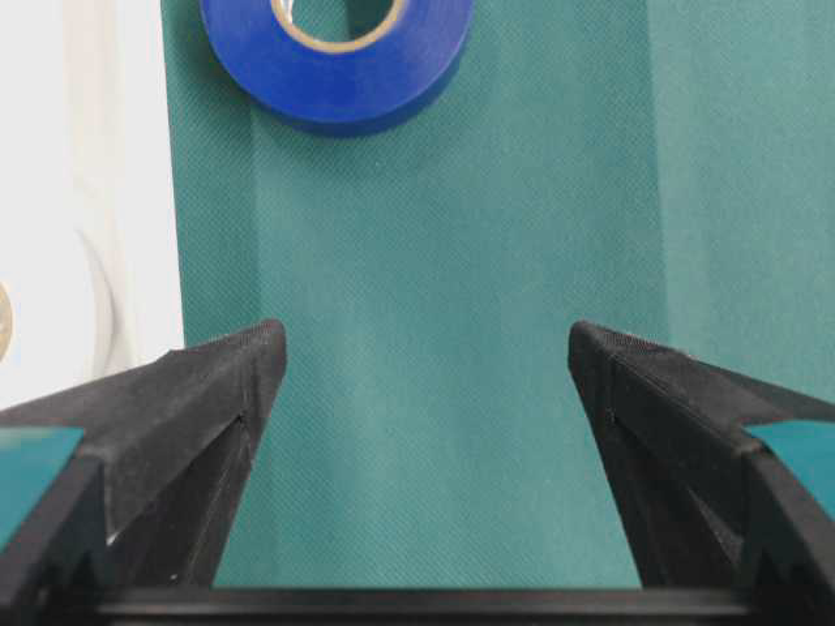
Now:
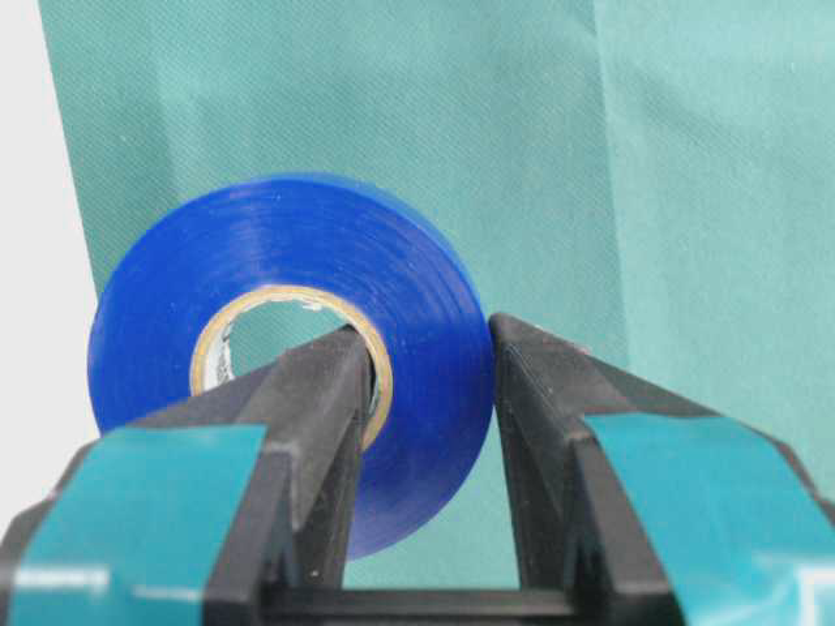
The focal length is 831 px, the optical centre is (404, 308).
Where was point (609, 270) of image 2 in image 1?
[640, 54]
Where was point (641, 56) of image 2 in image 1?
out of view
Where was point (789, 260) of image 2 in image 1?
[811, 58]
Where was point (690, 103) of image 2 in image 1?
out of view
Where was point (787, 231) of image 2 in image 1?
[808, 31]
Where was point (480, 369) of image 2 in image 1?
moved
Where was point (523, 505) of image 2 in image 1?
on the gripper
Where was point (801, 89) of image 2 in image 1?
out of view
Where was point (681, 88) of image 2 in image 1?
out of view
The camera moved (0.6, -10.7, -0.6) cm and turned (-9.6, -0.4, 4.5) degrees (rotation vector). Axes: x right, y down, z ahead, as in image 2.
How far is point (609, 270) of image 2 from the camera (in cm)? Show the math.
Match in image 1: (640, 54)
Lens distortion: small
With the camera's turn undone = (640, 54) rotated by (9.6, 0.4, -4.5) degrees = (636, -129)
Parallax in y = -129 - 270 = -399 px
Pixels from centre = -129 - 308 = -437 px
Depth = (focal length * move down - pixels from centre * move ahead) / parallax = (831 * (-10.7) - (-437) * (-0.6)) / (-399) = (-8891.7 - 262.2) / (-399) = -9153.9 / (-399) = 22.9 cm
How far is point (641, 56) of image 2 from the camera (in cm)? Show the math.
Match in image 1: out of view, so can't triangulate
Depth by eye: about 22.2 cm
